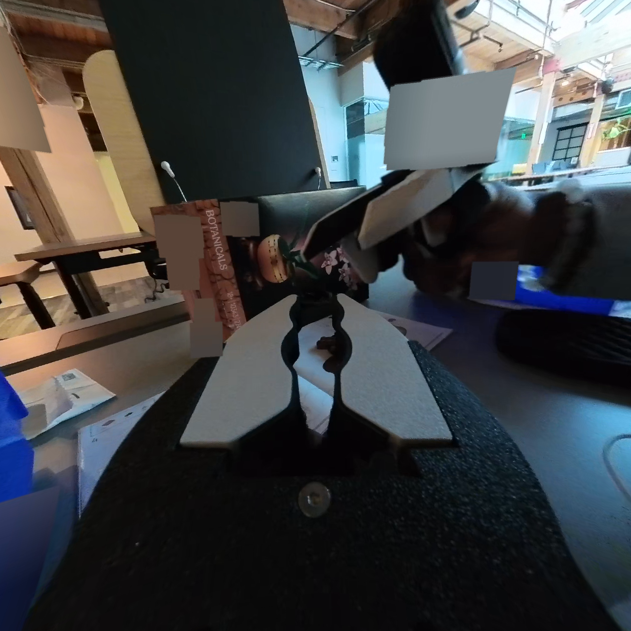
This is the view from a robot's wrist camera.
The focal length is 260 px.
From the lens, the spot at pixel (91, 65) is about 12.6 in away.
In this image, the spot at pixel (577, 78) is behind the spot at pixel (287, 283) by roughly 178.4 in.
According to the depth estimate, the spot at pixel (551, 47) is 172.6 in from the camera.
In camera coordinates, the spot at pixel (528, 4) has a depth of 153.8 in.
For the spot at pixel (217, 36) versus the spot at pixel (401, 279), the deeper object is the spot at pixel (401, 279).
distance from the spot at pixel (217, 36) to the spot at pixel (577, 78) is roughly 308.0 in
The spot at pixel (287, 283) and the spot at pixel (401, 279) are 12.0 in apart.
